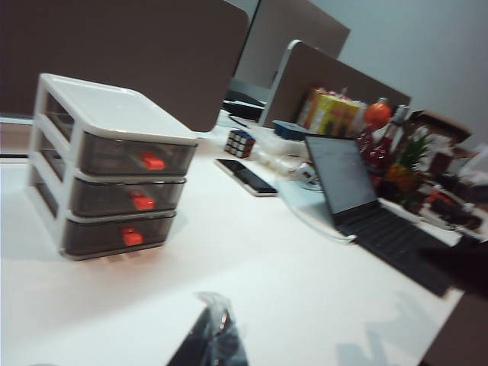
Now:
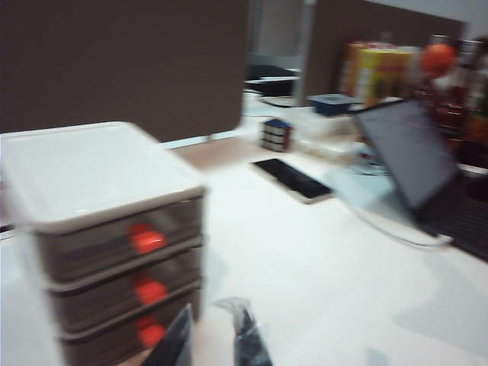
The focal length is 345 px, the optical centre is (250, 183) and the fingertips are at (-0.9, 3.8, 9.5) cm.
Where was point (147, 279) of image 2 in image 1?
[142, 195]
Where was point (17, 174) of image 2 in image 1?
[69, 99]
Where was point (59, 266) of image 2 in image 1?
[88, 161]
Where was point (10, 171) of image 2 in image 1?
[65, 97]
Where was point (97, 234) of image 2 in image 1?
[122, 148]
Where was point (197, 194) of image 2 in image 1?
[191, 144]
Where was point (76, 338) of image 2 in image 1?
[81, 222]
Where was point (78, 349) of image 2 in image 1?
[78, 233]
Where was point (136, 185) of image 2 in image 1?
[151, 126]
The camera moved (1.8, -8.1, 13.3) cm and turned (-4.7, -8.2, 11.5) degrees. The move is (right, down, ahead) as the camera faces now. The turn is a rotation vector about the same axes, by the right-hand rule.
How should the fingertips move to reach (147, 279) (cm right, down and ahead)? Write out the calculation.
Same point in image 1: (142, 195)
Lens distortion: small
With the camera's turn undone = (142, 195) rotated by (4.7, 8.2, -11.5) degrees = (196, 183)
Shift in y = 183 - 279 = -96 px
Pixels from centre = 183 - 183 = 0 px
Depth = (focal length * move down - pixels from centre * move ahead) / shift = (345 * (-8.1) - 0 * 13.3) / (-96) = (-2794.5 - 0) / (-96) = -2794.5 / (-96) = 29.1 cm
Right of the camera = (x - centre x) * depth / focal length = (147 - 250) * 29.1 / 345 = -8.7 cm
Down from the camera = (y - centre y) * depth / focal length = (279 - 183) * 29.1 / 345 = 8.1 cm
Offset = (right, down, depth) - fingertips = (-8.7, 8.1, 29.1) - (-0.9, 3.8, 9.5) = (-7.8, 4.3, 19.6) cm
Between the fingers? no
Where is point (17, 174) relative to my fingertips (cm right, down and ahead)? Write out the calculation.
Same point in image 1: (69, 99)
Lens distortion: small
With the camera's turn undone = (69, 99) rotated by (4.7, 8.2, -11.5) degrees = (110, 107)
Shift in x = 110 - 17 = 93 px
Pixels from centre = 110 - 250 = -140 px
Depth = (focal length * move right - pixels from centre * move ahead) / shift = (345 * 1.8 - (-140) * 13.3) / 93 = (621 - (-1862)) / 93 = 2483 / 93 = 26.7 cm
Right of the camera = (x - centre x) * depth / focal length = (17 - 250) * 26.7 / 345 = -18.0 cm
Down from the camera = (y - centre y) * depth / focal length = (174 - 183) * 26.7 / 345 = -0.7 cm
Offset = (right, down, depth) - fingertips = (-18.0, -0.7, 26.7) - (-0.9, 3.8, 9.5) = (-17.1, -4.5, 17.2) cm
Between the fingers? no
